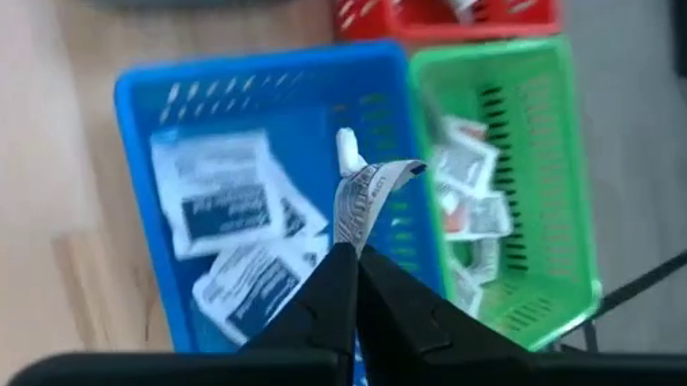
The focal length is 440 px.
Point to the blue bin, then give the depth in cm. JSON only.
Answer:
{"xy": [149, 90], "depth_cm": 13.5}

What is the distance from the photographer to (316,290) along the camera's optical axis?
7.9 cm

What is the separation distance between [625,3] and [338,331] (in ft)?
7.666

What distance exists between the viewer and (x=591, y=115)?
5.915ft

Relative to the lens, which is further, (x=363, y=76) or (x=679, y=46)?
(x=679, y=46)

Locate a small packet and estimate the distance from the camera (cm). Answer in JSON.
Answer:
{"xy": [362, 194], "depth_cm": 11.3}

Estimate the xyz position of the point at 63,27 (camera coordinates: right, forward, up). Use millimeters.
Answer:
(-110, 163, 65)

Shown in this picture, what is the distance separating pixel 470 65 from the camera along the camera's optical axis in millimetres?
218

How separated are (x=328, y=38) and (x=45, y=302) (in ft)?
0.576

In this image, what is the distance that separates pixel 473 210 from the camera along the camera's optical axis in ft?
0.848

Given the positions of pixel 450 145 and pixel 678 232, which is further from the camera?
pixel 678 232

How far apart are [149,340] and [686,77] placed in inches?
104.75

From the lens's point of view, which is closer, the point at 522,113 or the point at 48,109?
the point at 48,109

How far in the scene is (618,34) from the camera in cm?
188.4

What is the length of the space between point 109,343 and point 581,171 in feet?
0.816

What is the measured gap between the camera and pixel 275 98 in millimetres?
187

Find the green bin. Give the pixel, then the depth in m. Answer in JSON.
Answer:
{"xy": [515, 172], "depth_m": 0.269}

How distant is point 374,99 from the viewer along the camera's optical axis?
0.640 feet

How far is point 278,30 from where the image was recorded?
0.696 ft

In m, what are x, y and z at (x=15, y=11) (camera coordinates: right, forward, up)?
(-0.124, 0.155, 0.069)
